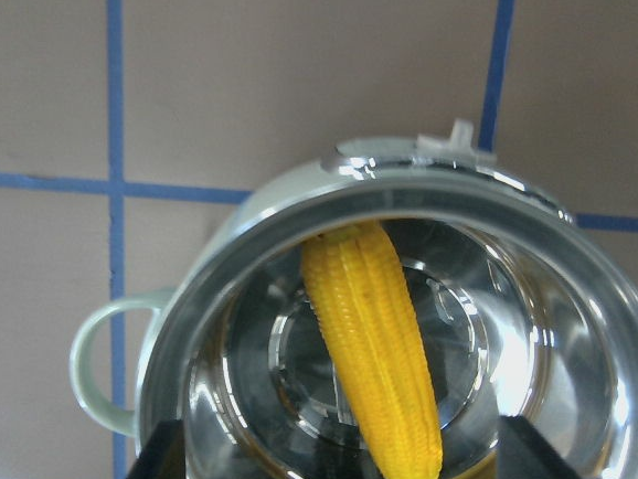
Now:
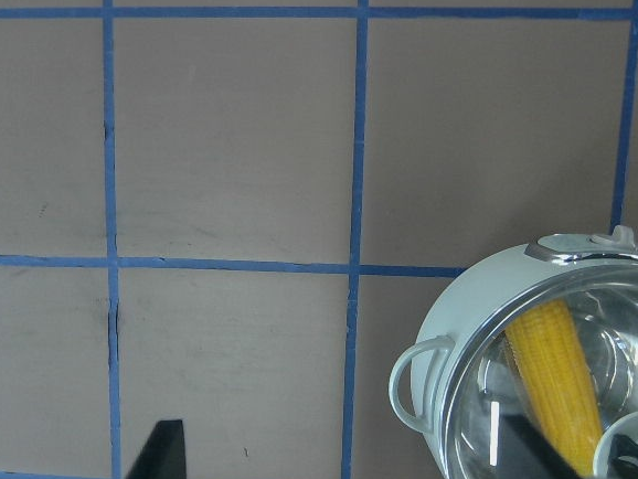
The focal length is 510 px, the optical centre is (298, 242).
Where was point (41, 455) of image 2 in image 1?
out of view
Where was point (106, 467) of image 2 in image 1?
out of view
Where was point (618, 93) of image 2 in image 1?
out of view
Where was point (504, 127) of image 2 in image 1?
out of view
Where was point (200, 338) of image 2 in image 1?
out of view
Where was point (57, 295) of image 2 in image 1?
out of view
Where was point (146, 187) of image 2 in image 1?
out of view
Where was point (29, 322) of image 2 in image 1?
out of view
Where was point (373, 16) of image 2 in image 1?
out of view
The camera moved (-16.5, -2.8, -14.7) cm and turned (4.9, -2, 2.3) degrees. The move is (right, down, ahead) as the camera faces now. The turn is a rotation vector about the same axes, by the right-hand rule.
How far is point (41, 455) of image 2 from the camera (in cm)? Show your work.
Match in image 1: out of view, so can't triangulate
Estimated depth ≈ 54.0 cm
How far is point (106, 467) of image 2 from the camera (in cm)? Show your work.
Match in image 1: out of view, so can't triangulate
Estimated depth ≈ 53.6 cm
